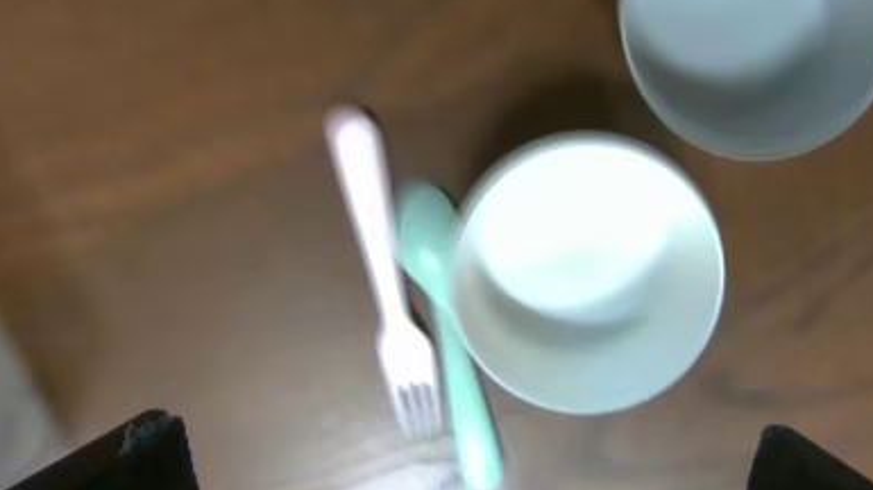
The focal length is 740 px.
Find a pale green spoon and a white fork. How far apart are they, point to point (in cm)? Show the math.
Pale green spoon: at (425, 209), depth: about 36.1 cm
White fork: at (354, 134), depth: about 35.5 cm
Gap in the image plane: about 4.9 cm
Depth gap = 36.1 - 35.5 = 0.6 cm
Straight-line distance = sqrt(gap in the image plane^2 + depth gap^2) = sqrt(4.9^2 + 0.6^2) = 4.9 cm
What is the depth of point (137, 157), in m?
0.36
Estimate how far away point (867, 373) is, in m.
0.37
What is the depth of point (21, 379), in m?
0.37
